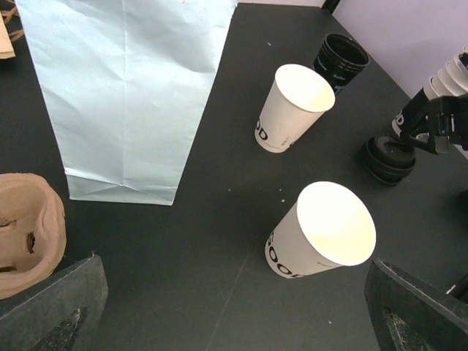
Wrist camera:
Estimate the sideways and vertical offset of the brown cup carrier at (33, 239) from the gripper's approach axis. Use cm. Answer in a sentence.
Move 19.6 cm left and 9.9 cm down.
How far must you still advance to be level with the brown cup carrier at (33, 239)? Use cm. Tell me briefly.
Approx. 14.5 cm.
